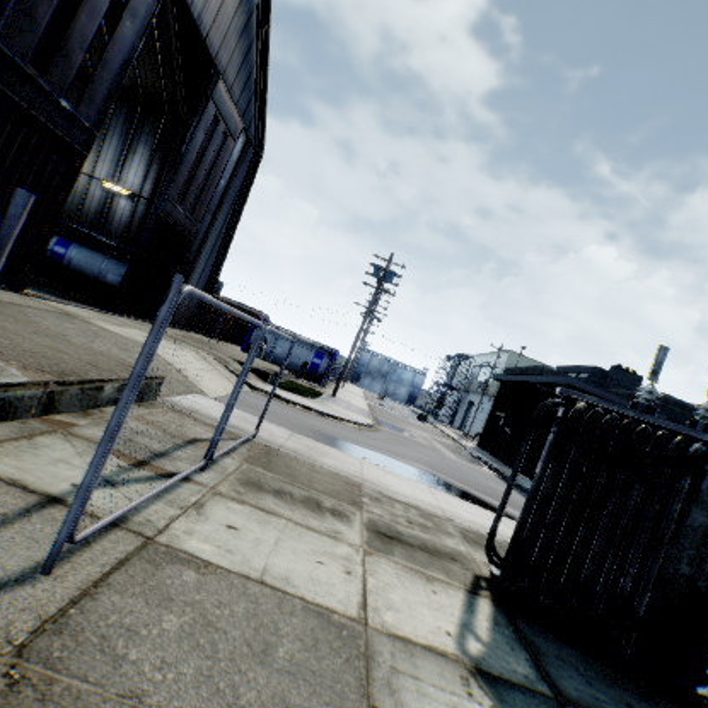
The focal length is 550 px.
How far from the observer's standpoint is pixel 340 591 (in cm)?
550

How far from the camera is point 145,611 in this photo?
3915 millimetres

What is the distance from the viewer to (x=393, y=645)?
4790 millimetres

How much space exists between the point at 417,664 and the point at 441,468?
16894 mm

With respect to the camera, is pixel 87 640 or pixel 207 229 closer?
pixel 87 640

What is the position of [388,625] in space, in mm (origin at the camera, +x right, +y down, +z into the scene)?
(336, 2504, 5148)

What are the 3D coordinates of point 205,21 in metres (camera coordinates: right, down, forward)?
(-5.28, -11.99, 19.58)

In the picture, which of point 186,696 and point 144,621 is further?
point 144,621

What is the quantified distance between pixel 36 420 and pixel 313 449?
660cm

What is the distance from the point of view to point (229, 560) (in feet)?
17.1

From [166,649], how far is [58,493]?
7.57ft

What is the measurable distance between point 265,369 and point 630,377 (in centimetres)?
2523

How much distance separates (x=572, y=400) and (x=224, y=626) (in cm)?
553

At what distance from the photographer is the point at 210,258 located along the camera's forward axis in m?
30.5

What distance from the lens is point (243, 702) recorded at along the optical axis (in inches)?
133

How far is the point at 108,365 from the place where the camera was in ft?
32.4

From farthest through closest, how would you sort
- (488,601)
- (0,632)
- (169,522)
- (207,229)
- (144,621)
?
(207,229) > (488,601) > (169,522) > (144,621) > (0,632)

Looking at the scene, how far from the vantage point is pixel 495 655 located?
5388 millimetres

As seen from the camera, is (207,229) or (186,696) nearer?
(186,696)

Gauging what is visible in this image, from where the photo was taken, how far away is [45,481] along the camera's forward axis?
17.7 ft

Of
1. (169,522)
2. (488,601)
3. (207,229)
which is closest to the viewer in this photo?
(169,522)

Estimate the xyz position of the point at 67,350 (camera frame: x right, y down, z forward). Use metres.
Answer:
(-4.90, -0.08, 9.77)

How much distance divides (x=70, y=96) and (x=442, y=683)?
35.4 meters
